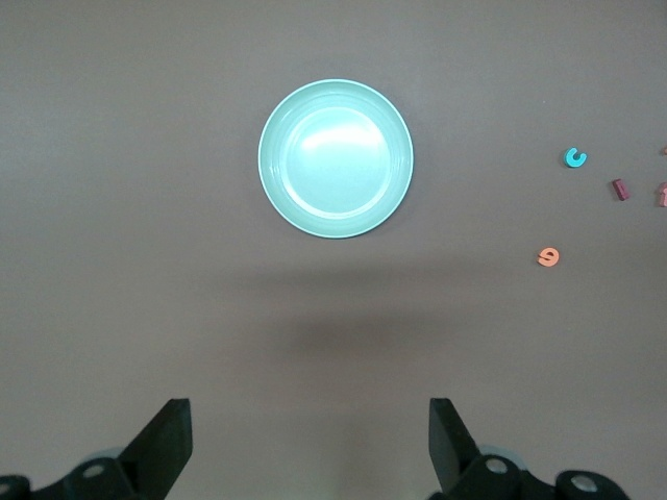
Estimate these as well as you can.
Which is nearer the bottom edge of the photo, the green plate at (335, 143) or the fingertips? The fingertips
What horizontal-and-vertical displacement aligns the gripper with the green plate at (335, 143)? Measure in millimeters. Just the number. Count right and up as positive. 7, 175
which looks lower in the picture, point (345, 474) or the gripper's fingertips Point (345, 474)
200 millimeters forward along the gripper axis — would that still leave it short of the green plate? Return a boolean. True
